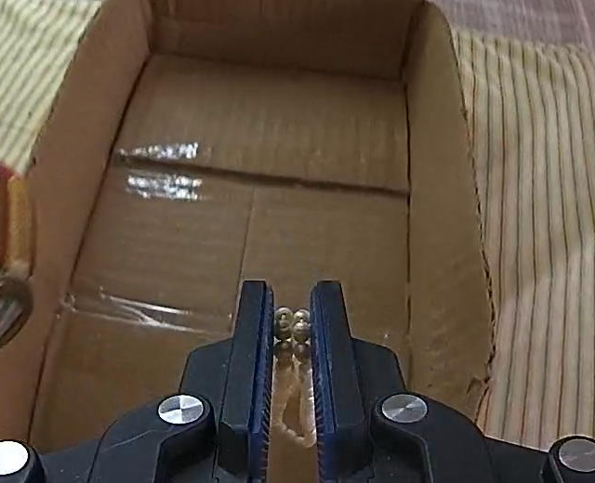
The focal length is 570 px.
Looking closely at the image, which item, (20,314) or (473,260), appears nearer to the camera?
(20,314)

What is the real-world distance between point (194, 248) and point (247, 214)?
31mm

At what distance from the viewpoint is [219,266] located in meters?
0.260

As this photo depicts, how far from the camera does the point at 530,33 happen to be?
0.361 meters

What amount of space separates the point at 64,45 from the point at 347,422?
326 mm

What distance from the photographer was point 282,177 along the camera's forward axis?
0.926ft

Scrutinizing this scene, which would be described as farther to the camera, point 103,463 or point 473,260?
point 473,260

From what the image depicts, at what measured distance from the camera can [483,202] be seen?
28.8 centimetres

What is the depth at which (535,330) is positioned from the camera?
25.4 centimetres

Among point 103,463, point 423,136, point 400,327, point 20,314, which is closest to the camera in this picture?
point 103,463

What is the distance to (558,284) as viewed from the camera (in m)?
0.265

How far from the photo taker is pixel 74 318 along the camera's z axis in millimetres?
243

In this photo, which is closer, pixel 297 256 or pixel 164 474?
pixel 164 474

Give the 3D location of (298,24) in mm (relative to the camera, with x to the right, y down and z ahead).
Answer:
(1, -118, 298)

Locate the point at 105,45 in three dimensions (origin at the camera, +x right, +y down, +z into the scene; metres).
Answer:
(-0.096, -0.095, 0.262)

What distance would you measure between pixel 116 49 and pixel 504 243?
22.2cm

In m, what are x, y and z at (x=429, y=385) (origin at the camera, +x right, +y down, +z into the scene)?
(0.052, 0.058, 0.219)

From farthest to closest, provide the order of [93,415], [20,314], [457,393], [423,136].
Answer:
[423,136]
[93,415]
[457,393]
[20,314]

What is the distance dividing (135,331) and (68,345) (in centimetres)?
3.1

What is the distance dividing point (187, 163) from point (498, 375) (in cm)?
18.2

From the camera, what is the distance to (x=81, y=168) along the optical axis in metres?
0.253

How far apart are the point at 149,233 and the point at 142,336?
0.170 ft

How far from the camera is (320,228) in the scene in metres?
0.273
